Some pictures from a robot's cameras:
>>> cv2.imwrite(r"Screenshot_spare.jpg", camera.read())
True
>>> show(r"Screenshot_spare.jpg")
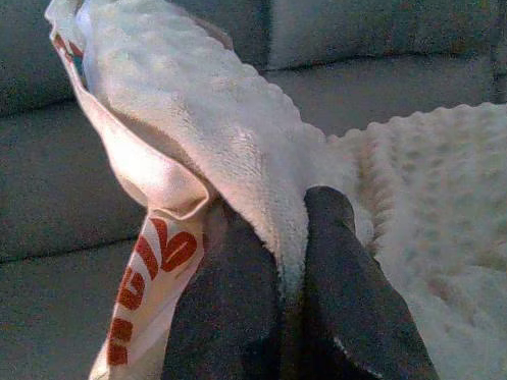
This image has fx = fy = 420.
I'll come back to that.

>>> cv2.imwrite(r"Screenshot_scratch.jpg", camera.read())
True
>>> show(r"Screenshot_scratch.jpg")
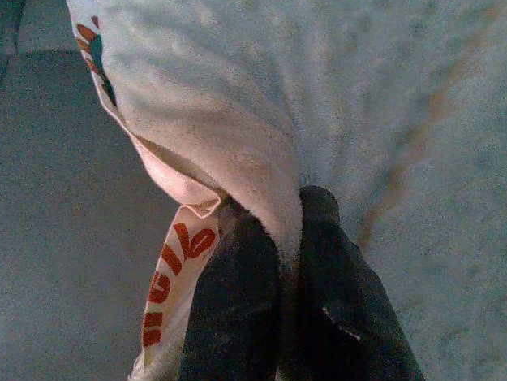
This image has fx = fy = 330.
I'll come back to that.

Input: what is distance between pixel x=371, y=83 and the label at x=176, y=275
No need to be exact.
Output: 89 millimetres
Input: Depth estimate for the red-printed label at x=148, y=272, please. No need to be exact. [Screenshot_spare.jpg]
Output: 95 millimetres
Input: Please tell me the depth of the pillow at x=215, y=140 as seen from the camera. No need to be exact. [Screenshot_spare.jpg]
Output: 88 millimetres
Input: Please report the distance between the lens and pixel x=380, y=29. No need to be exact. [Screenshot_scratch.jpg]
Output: 116 millimetres
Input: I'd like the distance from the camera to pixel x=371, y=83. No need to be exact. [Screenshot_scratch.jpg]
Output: 111 millimetres
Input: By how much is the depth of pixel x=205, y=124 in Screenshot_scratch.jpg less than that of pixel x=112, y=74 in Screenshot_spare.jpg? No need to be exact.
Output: 39 millimetres
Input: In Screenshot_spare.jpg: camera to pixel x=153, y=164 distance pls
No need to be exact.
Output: 95 millimetres
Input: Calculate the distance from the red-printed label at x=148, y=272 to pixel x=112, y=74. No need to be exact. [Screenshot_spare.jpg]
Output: 64 millimetres
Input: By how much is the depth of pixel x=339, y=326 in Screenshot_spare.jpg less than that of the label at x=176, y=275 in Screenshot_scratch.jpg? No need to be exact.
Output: 42 millimetres
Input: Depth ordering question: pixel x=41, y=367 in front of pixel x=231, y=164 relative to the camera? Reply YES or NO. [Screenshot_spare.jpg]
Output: NO
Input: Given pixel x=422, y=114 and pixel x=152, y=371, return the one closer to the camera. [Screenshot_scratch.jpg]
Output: pixel x=152, y=371
